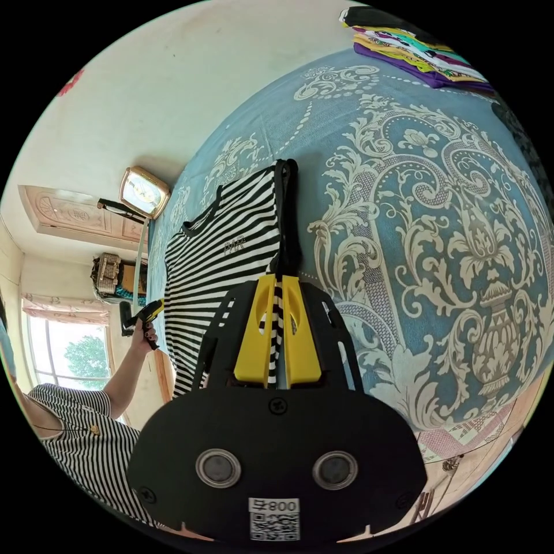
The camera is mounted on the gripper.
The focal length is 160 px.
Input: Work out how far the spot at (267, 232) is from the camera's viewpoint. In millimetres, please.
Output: 191
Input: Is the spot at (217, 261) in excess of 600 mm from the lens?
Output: nope
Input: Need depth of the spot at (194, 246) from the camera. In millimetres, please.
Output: 333
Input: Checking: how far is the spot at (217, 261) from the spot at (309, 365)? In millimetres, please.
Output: 240
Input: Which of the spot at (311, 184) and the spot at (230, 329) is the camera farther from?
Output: spot at (311, 184)
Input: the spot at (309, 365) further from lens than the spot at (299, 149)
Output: nope
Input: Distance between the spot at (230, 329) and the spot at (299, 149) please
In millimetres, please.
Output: 241
